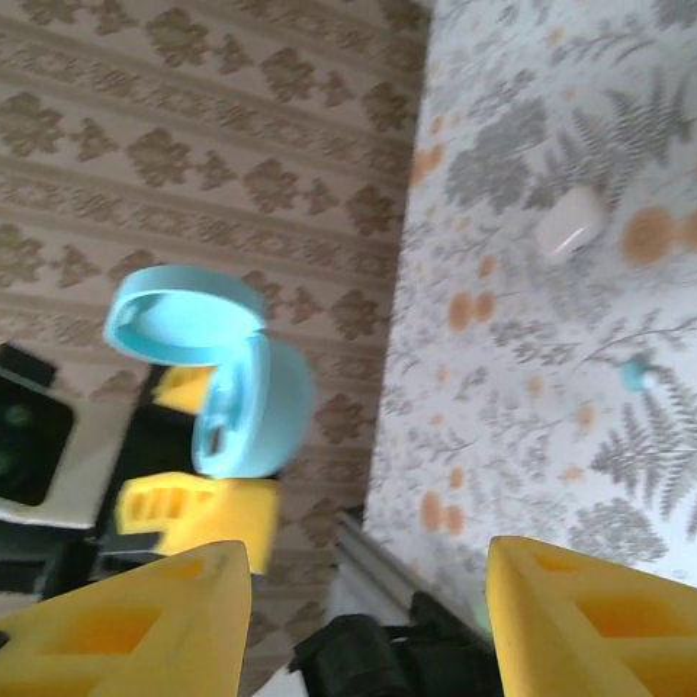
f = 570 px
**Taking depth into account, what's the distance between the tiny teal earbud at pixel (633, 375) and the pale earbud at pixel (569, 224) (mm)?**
121

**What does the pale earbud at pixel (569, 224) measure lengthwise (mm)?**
59

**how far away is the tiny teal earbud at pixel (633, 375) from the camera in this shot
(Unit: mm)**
373

